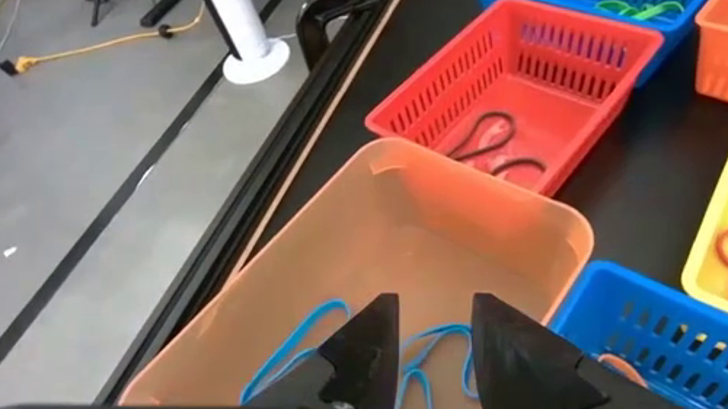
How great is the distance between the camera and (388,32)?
44.3 centimetres

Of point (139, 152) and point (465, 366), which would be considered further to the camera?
point (139, 152)

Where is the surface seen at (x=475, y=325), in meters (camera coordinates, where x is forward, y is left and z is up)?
(0.094, -0.023, -0.025)

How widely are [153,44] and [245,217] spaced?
7.448 ft

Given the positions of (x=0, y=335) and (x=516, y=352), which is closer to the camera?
(x=516, y=352)

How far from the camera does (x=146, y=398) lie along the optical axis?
20.2 centimetres

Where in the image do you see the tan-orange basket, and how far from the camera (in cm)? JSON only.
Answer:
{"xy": [406, 255], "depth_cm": 27.8}

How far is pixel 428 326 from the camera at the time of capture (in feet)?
0.81

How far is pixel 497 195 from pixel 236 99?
1.76 meters

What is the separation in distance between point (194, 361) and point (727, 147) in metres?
0.33

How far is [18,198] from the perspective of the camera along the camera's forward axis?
177.4 cm

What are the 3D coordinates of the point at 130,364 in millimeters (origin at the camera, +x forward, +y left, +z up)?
(263, 129, -89)

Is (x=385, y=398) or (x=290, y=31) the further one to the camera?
(x=290, y=31)

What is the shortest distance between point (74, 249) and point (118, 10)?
5.190ft

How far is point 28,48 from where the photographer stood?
8.207ft

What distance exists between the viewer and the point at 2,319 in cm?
142.9

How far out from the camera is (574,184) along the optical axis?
0.948 ft

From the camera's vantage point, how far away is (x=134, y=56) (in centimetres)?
224.0
